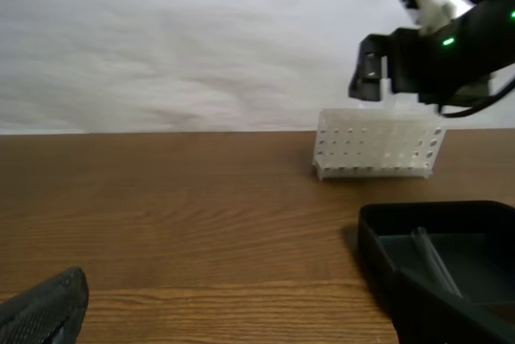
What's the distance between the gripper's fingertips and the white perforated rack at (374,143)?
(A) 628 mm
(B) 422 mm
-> (B) 422 mm
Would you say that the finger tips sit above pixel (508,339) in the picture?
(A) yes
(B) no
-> (A) yes
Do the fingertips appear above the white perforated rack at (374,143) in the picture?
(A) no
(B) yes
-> (A) no
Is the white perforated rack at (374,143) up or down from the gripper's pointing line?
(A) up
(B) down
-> (B) down
